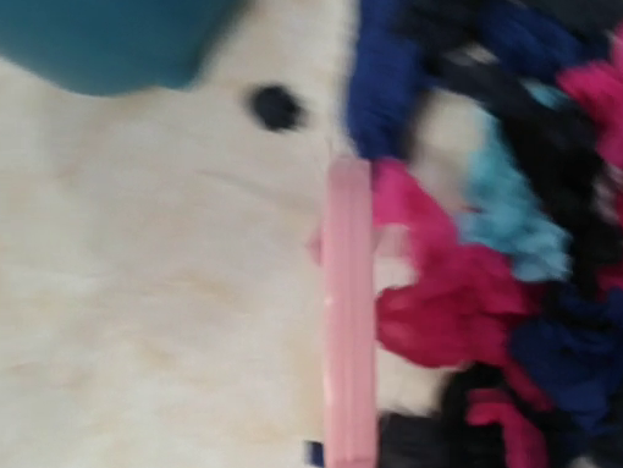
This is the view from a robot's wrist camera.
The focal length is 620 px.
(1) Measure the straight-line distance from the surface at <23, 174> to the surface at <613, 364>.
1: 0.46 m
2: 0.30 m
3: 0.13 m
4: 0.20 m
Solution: 1: 0.46 m
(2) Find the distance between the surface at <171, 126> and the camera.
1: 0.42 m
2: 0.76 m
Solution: 1: 0.42 m
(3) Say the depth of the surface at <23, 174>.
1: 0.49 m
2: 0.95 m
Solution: 1: 0.49 m
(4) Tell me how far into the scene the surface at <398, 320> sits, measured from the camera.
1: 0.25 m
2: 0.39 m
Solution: 1: 0.25 m
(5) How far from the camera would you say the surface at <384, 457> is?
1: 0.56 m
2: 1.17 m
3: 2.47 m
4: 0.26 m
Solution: 4: 0.26 m
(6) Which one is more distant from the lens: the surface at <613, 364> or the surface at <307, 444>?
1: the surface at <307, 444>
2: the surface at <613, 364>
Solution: 1: the surface at <307, 444>
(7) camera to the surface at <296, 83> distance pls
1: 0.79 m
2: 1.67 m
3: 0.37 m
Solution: 3: 0.37 m
